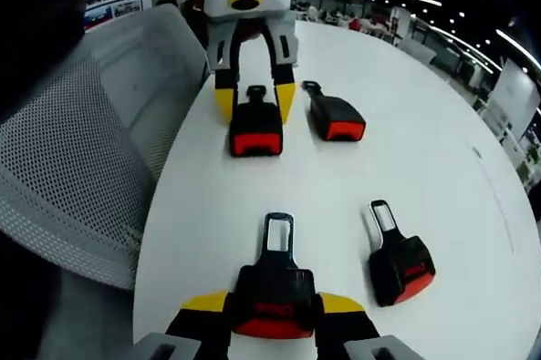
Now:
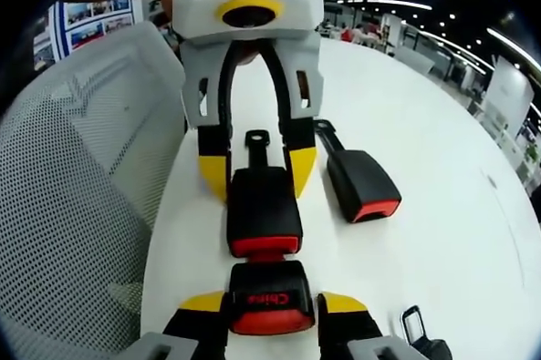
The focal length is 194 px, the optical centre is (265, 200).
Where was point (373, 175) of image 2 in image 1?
[343, 109]
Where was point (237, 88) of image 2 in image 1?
[244, 57]
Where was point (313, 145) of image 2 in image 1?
[292, 81]
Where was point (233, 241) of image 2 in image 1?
[233, 135]
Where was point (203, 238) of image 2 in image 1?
[211, 146]
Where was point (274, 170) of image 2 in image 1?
[267, 105]
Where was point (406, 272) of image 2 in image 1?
[376, 183]
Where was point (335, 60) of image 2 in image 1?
[336, 44]
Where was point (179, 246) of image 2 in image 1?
[191, 152]
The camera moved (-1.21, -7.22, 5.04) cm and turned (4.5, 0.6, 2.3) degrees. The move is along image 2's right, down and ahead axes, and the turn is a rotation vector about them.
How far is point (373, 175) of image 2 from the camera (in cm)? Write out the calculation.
In image 1: (343, 109)
Lens distortion: too large to triangulate
Estimated depth ≈ 15.4 cm
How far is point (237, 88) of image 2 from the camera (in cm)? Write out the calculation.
In image 1: (244, 57)
Lens distortion: too large to triangulate
Estimated depth ≈ 32.8 cm
